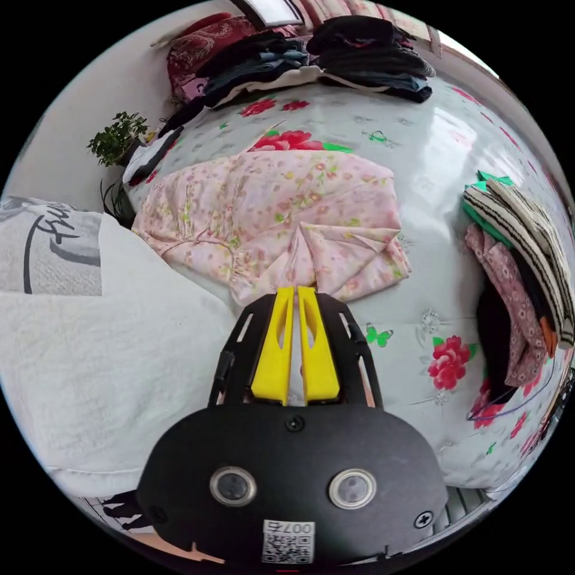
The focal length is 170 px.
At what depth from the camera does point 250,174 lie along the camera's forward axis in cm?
25.5

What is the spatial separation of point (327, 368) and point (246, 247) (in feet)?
0.77

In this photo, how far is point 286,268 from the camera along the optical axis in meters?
0.23

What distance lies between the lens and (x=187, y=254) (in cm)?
28.7

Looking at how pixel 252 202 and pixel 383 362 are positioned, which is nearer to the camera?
pixel 383 362

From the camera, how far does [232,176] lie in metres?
0.27

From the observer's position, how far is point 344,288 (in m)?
0.21

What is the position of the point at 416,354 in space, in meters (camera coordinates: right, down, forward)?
(0.163, 0.078, 0.169)

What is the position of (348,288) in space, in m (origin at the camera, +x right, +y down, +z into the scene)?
(0.076, -0.006, 0.205)

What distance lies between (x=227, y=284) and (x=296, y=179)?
20.2cm

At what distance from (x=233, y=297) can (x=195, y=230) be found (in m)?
0.17

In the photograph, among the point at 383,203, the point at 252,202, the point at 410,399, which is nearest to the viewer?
the point at 410,399

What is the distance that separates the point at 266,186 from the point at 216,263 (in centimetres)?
15.4

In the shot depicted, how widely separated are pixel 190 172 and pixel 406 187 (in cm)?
47.8

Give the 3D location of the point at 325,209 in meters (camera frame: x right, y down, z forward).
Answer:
(0.054, -0.121, 0.223)

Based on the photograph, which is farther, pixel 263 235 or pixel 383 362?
pixel 263 235

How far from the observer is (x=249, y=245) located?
25.6 centimetres

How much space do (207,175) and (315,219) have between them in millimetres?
281

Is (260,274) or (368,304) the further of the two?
(260,274)

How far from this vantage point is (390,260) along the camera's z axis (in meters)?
0.19

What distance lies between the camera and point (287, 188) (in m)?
0.24

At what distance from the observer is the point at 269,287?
23.3 cm

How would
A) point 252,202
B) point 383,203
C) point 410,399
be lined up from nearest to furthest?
point 410,399 < point 383,203 < point 252,202
